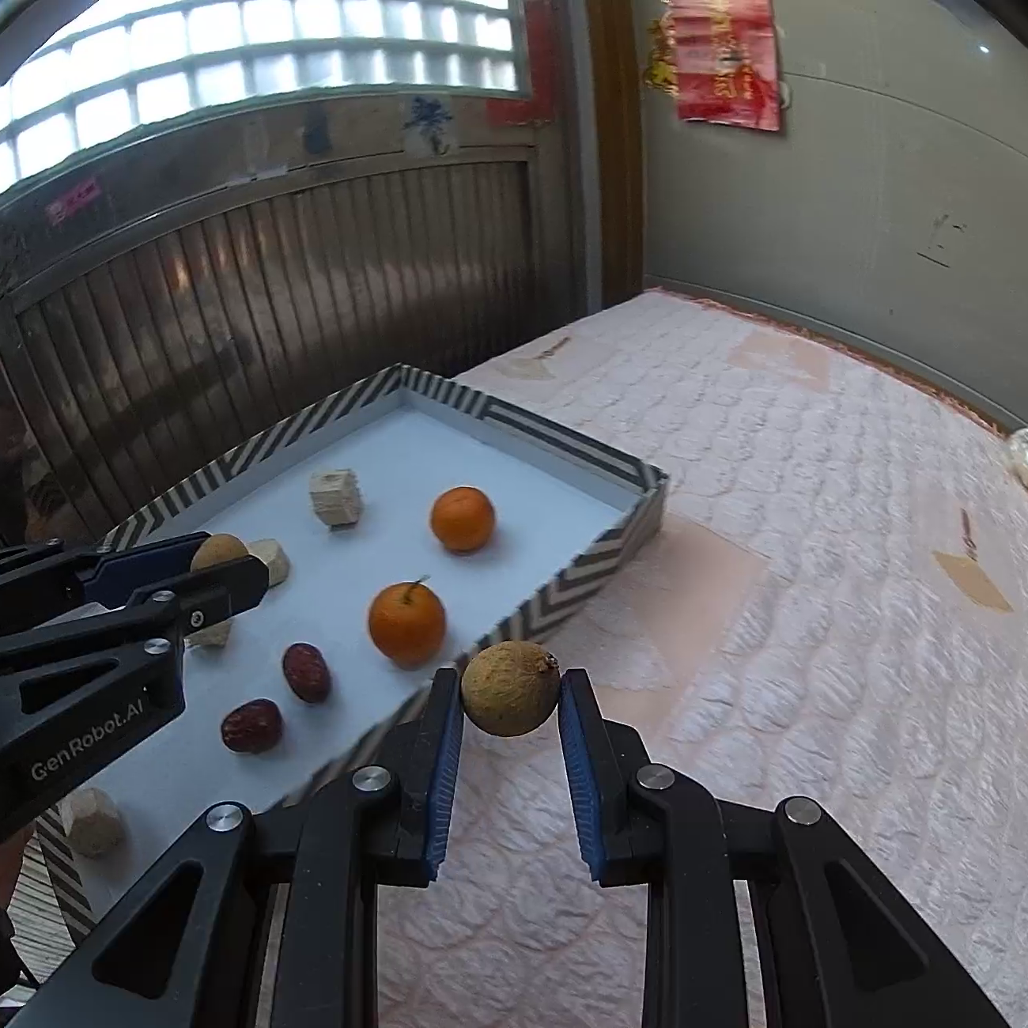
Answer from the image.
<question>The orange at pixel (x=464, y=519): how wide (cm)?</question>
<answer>3.1 cm</answer>
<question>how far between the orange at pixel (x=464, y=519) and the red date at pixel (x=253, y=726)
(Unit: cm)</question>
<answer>13.2 cm</answer>
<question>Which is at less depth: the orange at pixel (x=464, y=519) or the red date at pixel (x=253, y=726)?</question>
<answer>the red date</answer>
